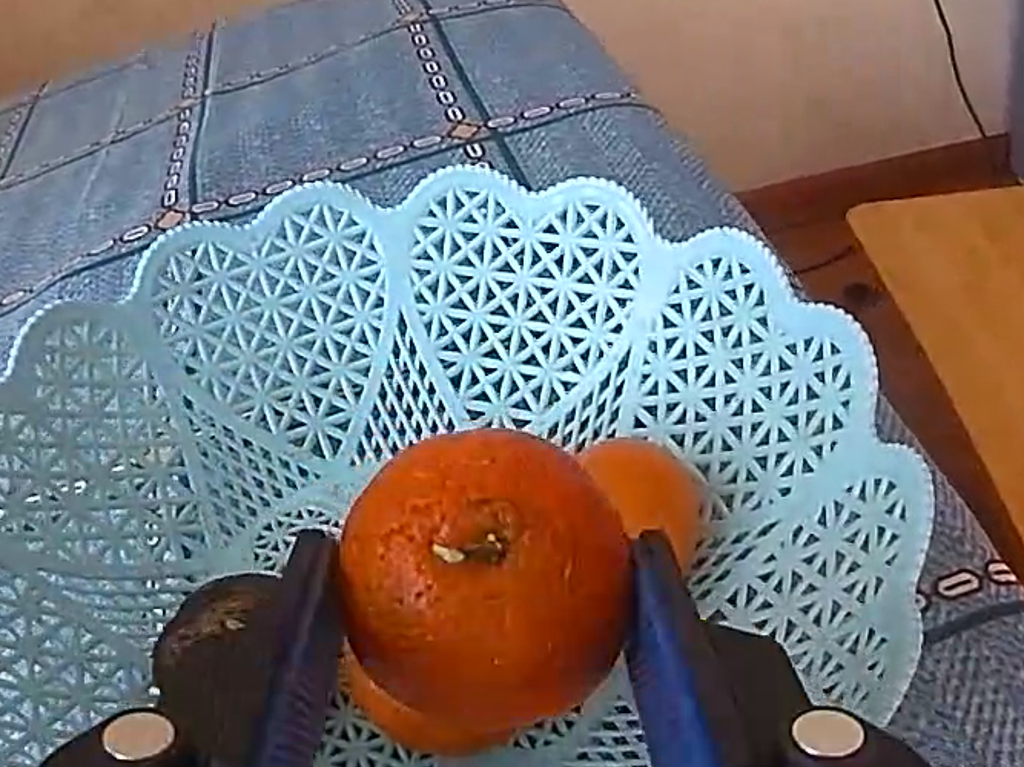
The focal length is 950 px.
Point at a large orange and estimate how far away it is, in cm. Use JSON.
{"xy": [481, 553], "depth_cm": 10.4}
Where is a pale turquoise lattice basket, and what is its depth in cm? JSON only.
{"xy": [157, 442], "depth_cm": 24.1}
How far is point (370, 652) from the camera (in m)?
0.109
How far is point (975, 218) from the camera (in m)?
0.967
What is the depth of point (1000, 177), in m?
1.452
